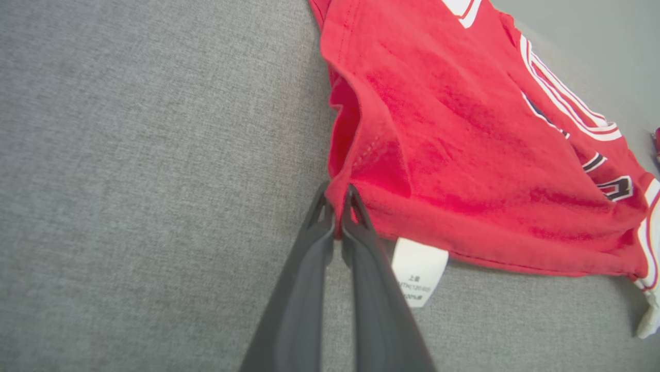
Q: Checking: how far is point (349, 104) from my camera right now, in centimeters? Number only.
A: 13.5
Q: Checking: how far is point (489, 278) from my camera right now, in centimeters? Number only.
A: 15.2
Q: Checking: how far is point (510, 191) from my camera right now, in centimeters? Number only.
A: 15.9
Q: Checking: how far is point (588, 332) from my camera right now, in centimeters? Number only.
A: 17.1
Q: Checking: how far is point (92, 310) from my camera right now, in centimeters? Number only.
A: 9.2
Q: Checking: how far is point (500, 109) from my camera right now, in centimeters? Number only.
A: 16.3
